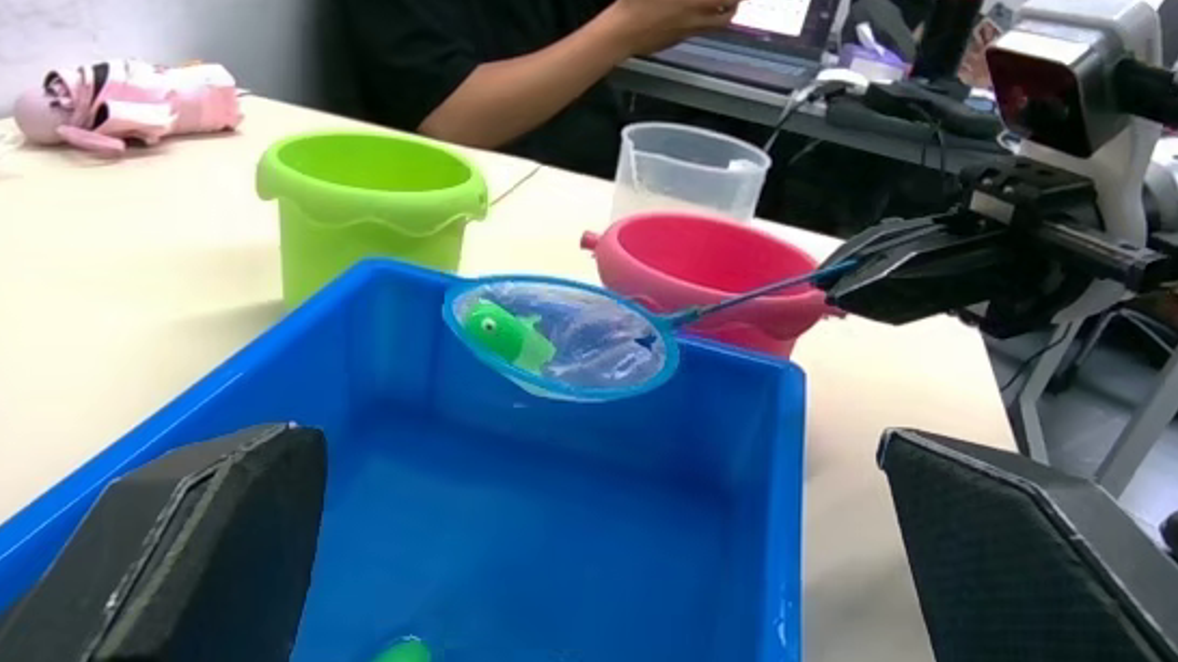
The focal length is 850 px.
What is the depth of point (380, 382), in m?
0.38
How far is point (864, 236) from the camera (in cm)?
33.4
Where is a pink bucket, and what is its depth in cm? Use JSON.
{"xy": [704, 251], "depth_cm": 46.0}
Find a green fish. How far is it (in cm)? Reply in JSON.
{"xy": [503, 333], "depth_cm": 27.7}
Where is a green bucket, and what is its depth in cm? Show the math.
Location: (359, 192)
Edges: (280, 225), (482, 179)
Span in the image = sqrt((482 - 280)^2 + (225 - 179)^2) = 207 px
Actual span ≈ 10.4 cm
Depth = focal length * actual span / span in the image = 850 * 10.4 / 207 = 42.7 cm
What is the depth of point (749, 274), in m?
0.45
